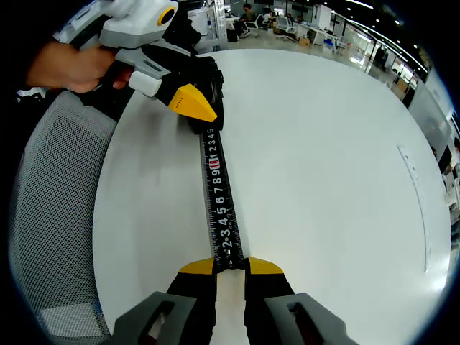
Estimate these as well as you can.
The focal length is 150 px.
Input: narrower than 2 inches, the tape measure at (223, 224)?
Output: yes
